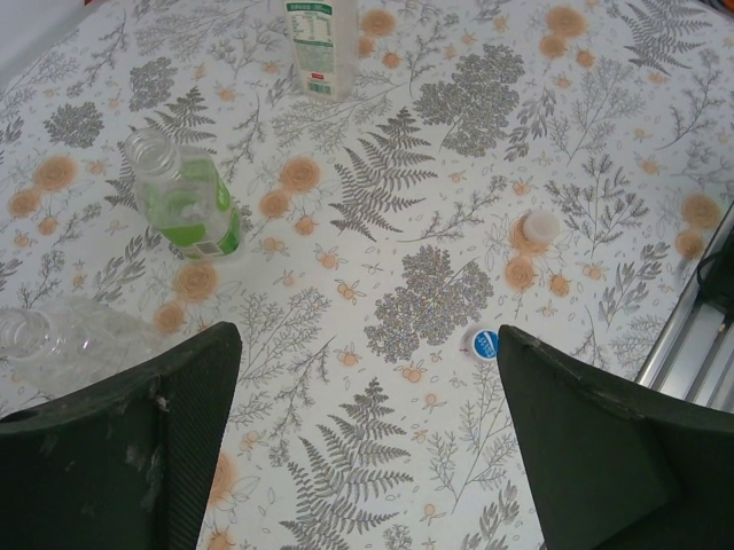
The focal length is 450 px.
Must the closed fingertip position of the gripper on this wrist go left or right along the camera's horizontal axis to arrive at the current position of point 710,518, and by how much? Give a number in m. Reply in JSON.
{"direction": "right", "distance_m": 0.044}

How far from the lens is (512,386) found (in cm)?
13.1

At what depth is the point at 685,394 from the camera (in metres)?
0.400

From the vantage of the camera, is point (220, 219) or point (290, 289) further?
point (290, 289)

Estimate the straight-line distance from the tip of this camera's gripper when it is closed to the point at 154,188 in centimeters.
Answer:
22.7

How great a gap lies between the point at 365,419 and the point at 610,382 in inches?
12.58

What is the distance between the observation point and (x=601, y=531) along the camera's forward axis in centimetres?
8.0

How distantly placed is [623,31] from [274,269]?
48.9cm

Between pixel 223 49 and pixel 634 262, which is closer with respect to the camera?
pixel 634 262

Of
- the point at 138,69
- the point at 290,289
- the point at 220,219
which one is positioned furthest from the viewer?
the point at 138,69

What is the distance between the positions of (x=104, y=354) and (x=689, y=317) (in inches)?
19.66

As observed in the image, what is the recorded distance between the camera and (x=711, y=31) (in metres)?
0.522

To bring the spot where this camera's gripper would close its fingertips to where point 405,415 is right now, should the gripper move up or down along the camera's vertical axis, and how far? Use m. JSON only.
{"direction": "down", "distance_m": 0.103}

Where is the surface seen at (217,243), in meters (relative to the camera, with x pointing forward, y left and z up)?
(0.381, 0.123, 0.028)

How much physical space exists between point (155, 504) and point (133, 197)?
42.5 centimetres

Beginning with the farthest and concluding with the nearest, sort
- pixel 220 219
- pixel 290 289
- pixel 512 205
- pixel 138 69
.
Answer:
pixel 138 69 → pixel 512 205 → pixel 290 289 → pixel 220 219

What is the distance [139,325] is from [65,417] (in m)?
0.367

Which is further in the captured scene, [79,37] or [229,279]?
[79,37]

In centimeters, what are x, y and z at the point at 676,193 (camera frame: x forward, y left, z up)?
(45.9, -32.4, 8.6)

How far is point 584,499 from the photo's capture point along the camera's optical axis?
8.6 cm

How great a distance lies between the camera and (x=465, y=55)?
1.666 ft

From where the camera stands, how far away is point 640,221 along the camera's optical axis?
0.449 meters

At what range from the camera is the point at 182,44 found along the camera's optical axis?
0.509m

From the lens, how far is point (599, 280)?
1.411 feet

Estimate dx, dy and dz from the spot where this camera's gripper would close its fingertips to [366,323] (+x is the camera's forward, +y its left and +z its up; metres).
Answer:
(0.266, -0.002, -0.025)

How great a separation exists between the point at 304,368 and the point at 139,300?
0.556 ft

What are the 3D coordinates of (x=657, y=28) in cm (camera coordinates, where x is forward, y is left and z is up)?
(52.3, -34.7, 29.2)
